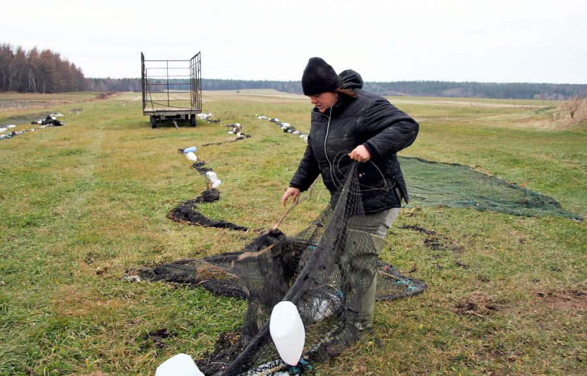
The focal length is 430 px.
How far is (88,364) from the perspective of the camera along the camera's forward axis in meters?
2.78

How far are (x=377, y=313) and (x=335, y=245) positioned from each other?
3.16 feet

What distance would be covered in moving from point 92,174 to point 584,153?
41.6ft

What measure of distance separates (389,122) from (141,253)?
3154 mm

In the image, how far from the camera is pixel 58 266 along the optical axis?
13.9 feet

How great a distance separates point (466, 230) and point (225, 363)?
401 cm

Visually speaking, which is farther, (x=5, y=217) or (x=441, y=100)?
(x=441, y=100)

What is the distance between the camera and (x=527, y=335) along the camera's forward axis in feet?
10.6

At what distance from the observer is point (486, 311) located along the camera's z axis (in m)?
3.61

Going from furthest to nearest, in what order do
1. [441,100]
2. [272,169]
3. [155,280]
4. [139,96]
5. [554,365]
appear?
[441,100]
[139,96]
[272,169]
[155,280]
[554,365]

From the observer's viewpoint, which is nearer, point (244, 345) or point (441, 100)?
point (244, 345)

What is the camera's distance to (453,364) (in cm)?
294

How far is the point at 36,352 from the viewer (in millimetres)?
2838

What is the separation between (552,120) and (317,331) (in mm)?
23127

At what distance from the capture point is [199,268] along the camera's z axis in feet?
13.3

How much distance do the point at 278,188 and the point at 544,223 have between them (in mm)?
4129

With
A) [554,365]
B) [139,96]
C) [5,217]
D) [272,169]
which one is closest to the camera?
[554,365]

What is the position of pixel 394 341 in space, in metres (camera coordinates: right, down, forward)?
(0.74, 1.12, 3.16)

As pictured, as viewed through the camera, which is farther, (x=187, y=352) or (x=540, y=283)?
(x=540, y=283)

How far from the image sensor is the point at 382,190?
2.89 m

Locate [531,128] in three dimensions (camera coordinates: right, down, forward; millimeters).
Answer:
(11865, -2995, 21578)

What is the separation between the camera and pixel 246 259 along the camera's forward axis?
2912mm

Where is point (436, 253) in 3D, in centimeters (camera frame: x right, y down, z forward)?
(162, 74, 491)
